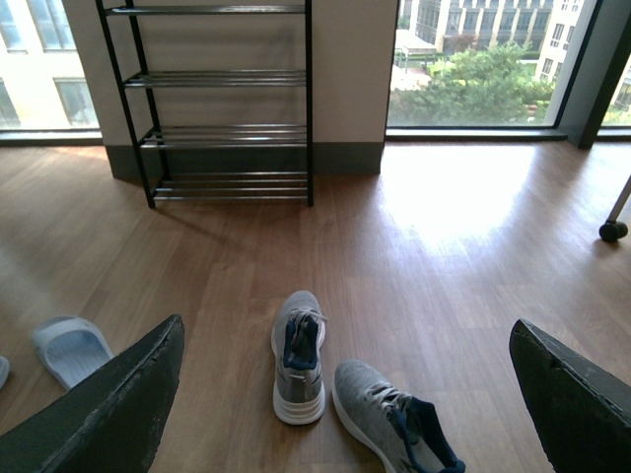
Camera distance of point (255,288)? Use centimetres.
87.9 cm.
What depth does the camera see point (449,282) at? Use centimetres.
90.2 cm.
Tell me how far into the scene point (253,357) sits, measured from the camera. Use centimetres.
72.2 cm.
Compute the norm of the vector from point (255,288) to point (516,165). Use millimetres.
1160 mm.
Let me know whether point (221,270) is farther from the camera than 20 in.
Yes.
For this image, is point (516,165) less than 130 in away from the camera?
Yes.
